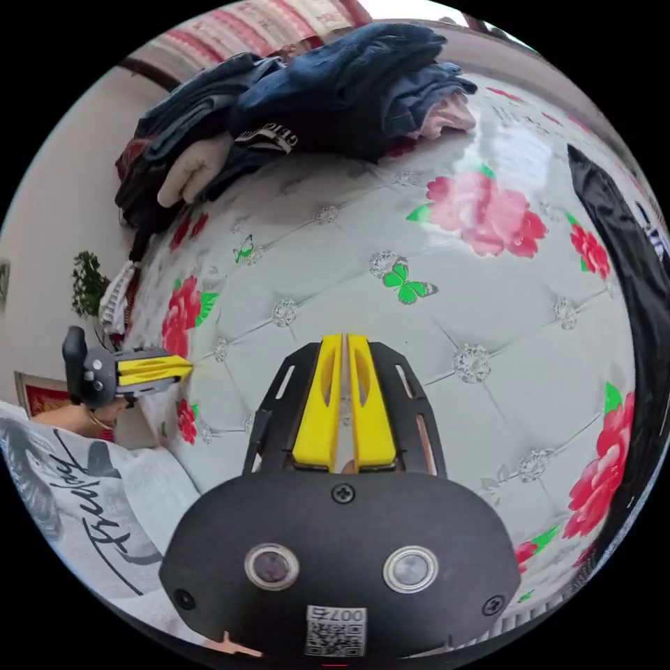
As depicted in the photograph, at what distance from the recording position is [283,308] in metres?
0.205

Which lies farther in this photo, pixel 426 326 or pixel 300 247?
pixel 300 247

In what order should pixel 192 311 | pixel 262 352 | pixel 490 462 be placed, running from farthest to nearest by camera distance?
pixel 192 311 → pixel 262 352 → pixel 490 462

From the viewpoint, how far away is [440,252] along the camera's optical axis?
0.504 ft

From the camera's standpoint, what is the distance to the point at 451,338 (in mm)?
141

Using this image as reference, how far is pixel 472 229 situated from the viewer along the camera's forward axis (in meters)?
0.144

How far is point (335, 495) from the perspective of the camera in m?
0.044

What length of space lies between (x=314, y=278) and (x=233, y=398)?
0.560 feet

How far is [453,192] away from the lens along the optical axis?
0.155 m

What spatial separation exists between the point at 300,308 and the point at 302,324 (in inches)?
0.70

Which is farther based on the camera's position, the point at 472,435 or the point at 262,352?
the point at 262,352

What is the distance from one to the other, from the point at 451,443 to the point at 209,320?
0.329 metres

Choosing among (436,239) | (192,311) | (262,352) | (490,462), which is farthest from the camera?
(192,311)

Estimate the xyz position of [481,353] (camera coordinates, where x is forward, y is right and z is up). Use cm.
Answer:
(13.0, 11.6, -1.0)

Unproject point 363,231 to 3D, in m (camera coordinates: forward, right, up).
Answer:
(0.186, 0.029, 0.115)

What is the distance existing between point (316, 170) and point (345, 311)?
0.246 m

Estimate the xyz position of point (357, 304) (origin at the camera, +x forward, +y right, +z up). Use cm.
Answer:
(17.5, 2.0, 3.3)

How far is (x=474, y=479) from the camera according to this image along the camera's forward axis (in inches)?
4.41

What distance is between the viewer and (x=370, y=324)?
0.549 feet

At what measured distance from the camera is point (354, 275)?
18.1 centimetres

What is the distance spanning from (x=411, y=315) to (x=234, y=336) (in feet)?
0.670

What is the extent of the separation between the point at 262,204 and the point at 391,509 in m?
0.379

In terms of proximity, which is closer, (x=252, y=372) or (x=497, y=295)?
(x=497, y=295)
